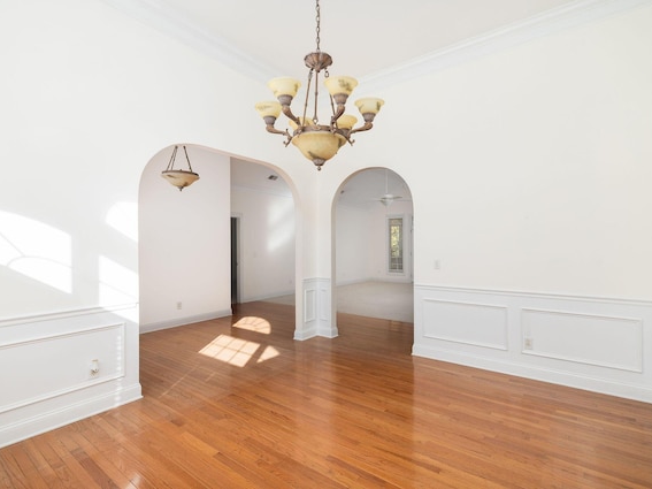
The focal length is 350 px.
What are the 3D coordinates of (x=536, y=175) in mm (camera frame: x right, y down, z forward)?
(2183, -716, 3615)

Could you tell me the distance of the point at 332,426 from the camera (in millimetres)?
2775

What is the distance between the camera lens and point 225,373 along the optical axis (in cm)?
392

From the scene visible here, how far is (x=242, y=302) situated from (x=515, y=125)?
22.9 ft

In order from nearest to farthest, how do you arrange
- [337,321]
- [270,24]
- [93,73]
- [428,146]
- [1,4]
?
[1,4] → [93,73] → [270,24] → [428,146] → [337,321]

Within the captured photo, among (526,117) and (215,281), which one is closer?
(526,117)

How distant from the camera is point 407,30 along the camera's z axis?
3657mm

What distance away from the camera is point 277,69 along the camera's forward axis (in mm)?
4454

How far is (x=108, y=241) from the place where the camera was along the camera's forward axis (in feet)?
10.1

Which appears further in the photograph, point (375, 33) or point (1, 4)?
point (375, 33)

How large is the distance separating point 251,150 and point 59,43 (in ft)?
6.53

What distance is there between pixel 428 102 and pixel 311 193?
203cm

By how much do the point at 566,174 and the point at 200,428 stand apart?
405 centimetres

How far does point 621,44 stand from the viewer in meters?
3.18

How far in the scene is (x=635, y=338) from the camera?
3.18 metres

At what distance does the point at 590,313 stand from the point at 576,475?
1762 mm

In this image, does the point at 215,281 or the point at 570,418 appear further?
the point at 215,281

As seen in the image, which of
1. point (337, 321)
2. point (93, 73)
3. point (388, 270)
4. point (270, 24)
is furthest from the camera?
point (388, 270)

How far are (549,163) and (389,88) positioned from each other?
215 centimetres

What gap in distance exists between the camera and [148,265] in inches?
230

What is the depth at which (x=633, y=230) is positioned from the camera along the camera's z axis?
3.17m

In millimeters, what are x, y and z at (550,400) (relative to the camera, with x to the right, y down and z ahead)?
(2039, 1421, 3167)

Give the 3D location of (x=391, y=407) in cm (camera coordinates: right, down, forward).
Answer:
(58, 143, 307)
